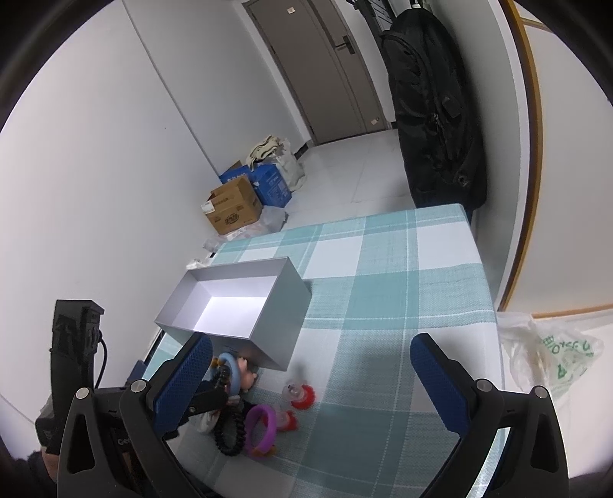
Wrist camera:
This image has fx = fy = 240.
Please tell me the depth of the surface at (435, 183) as seen from the camera.
(a) 129 mm (b) 264 mm (c) 184 mm (d) 379 mm

d

Which is at less depth: the surface at (460, 97) or the surface at (202, 430)?
(a) the surface at (202, 430) (b) the surface at (460, 97)

a

Work out whether the surface at (505, 238) or the surface at (378, 428) is the more distant one.
(a) the surface at (378, 428) (b) the surface at (505, 238)

b

How far away from the viewer does the surface at (463, 251) sit?
(a) 222 mm (b) 456 mm

a

